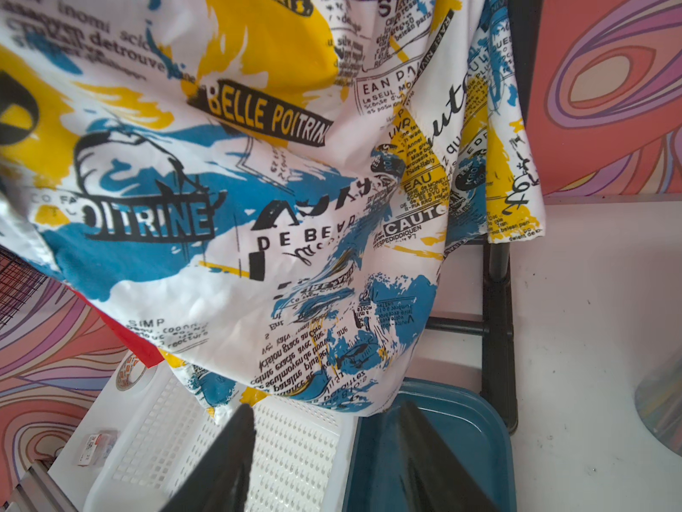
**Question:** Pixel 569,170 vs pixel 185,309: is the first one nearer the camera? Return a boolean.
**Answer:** False

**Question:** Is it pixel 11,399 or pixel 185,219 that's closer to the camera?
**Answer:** Pixel 185,219.

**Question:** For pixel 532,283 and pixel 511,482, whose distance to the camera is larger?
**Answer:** Pixel 532,283.

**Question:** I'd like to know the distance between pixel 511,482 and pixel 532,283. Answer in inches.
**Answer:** 11 in.

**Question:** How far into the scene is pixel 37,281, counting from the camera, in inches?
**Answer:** 23 in.

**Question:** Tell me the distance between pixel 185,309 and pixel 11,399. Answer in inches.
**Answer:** 31 in.

